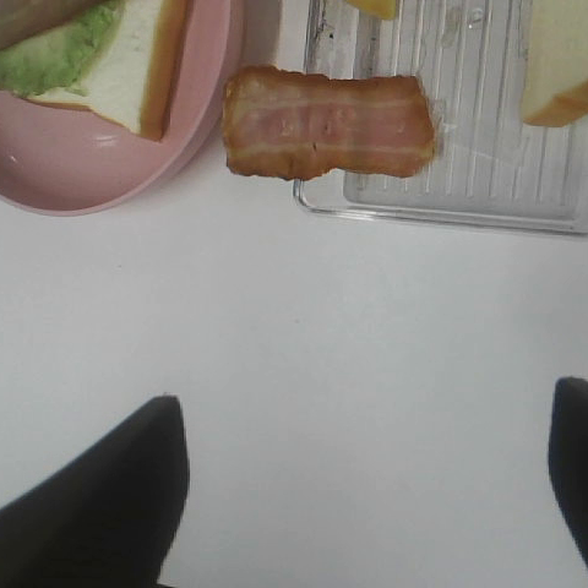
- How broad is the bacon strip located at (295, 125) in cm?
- Roughly 4.4 centimeters.
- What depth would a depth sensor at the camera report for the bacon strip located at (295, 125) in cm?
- Roughly 25.6 centimeters.
